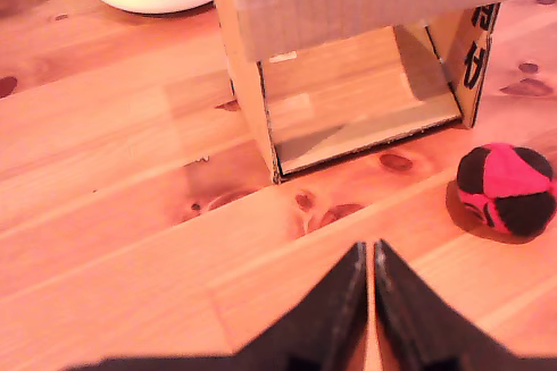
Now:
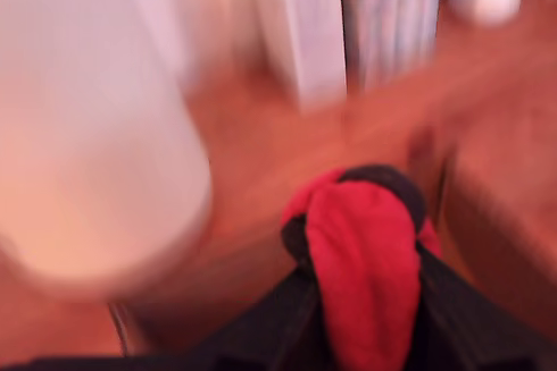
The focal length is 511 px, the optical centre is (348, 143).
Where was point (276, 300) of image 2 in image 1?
on the gripper
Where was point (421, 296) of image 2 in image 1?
on the gripper
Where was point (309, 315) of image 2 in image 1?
on the gripper
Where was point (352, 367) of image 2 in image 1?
moved
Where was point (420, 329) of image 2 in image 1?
on the gripper
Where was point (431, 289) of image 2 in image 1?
on the gripper
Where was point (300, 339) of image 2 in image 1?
on the gripper
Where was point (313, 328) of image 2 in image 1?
on the gripper
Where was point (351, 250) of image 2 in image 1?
moved
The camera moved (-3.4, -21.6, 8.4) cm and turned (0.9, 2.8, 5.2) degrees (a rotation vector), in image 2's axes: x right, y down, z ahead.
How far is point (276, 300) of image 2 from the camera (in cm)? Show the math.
Same point in image 1: it moves with the camera, so can't triangulate
Depth by eye ≈ 9.6 cm
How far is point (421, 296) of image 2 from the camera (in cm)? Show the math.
Same point in image 1: it moves with the camera, so can't triangulate
Depth by eye ≈ 10.5 cm
